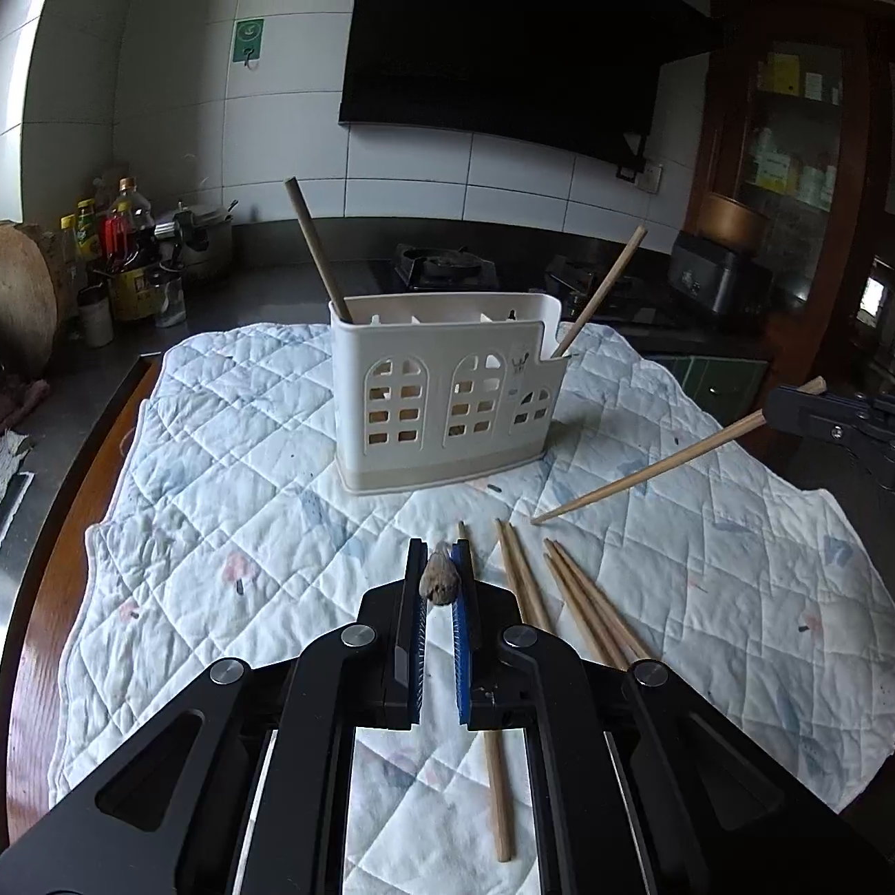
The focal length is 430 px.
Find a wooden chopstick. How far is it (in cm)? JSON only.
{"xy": [491, 738], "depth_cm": 18.8}
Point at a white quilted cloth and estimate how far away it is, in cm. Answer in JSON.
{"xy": [230, 542], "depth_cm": 28.2}
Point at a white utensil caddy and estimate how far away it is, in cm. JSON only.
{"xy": [445, 390], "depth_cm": 29.9}
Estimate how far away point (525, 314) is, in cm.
35.7
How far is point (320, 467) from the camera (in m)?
0.36
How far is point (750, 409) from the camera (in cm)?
107.2
